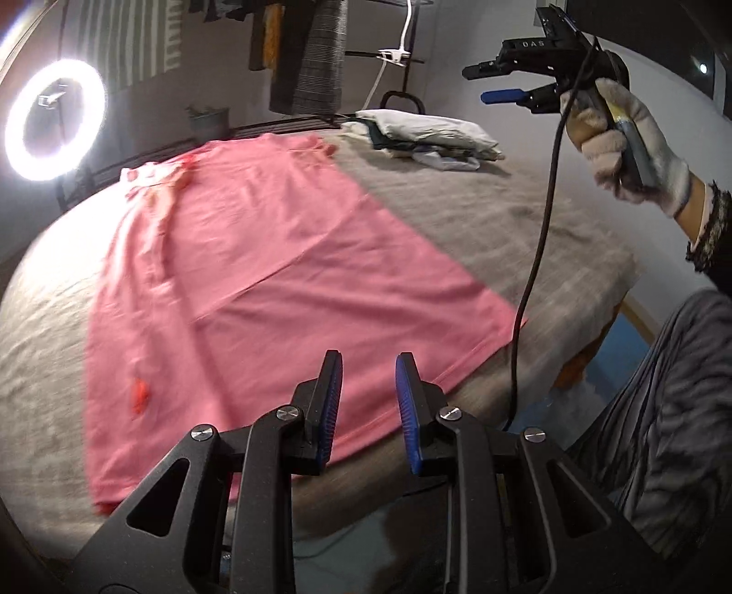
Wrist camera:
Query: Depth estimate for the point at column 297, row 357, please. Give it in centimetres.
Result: 17.4 cm.
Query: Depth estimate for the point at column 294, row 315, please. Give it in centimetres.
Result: 19.6 cm.
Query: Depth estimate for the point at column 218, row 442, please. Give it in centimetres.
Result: 6.3 cm.
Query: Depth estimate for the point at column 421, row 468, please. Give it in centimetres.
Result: 6.6 cm.
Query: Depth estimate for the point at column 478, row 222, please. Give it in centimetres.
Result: 31.3 cm.
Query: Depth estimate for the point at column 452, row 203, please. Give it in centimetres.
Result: 34.1 cm.
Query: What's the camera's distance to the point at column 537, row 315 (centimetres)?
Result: 21.4 cm.
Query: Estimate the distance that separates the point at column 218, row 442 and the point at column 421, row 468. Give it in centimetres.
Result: 5.8 cm.
